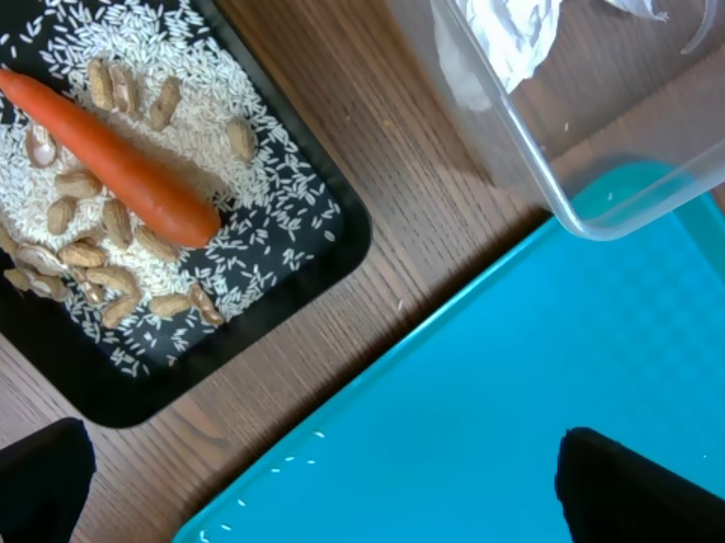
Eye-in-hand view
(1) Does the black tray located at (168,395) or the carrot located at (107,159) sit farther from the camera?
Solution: I think the black tray.
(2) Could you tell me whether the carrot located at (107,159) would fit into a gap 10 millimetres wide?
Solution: Nope
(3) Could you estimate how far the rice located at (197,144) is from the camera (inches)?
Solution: Somewhere near 10.3 inches.
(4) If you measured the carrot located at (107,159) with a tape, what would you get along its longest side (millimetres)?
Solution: About 124 millimetres.
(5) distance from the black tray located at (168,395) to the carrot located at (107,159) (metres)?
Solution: Roughly 0.135 metres.
